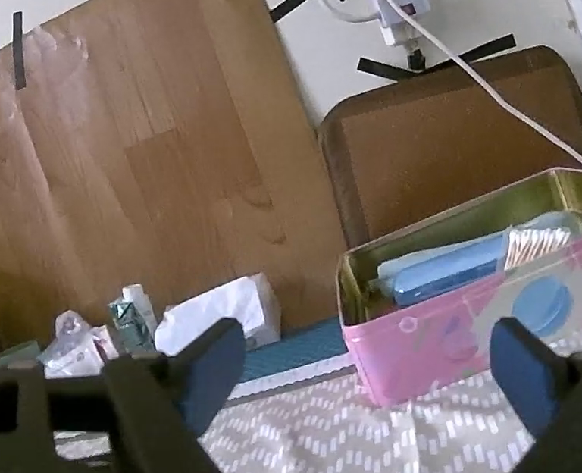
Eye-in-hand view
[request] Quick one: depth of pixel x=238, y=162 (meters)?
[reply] 0.754
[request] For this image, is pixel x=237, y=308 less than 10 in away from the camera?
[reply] no
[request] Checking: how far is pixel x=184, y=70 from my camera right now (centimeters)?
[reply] 73.9
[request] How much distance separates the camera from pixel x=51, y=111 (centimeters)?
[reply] 77.4
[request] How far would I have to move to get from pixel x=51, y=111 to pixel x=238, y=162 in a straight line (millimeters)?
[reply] 300
